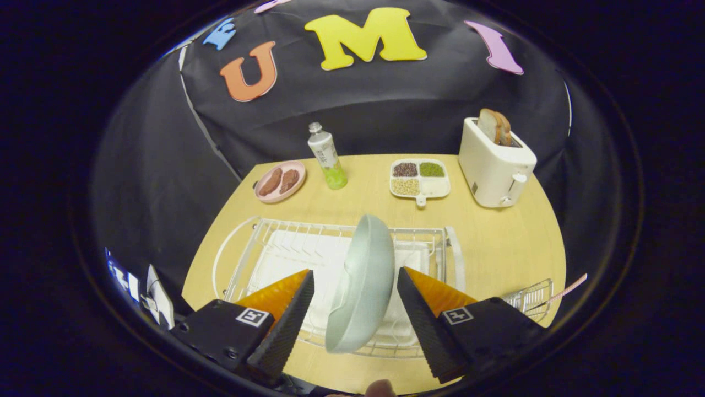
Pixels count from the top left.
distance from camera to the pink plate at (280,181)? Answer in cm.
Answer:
58
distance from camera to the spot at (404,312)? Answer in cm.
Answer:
24
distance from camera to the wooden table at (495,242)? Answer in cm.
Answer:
31
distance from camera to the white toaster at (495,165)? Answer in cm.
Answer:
27
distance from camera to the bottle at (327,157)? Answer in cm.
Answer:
43
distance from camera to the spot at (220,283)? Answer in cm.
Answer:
33
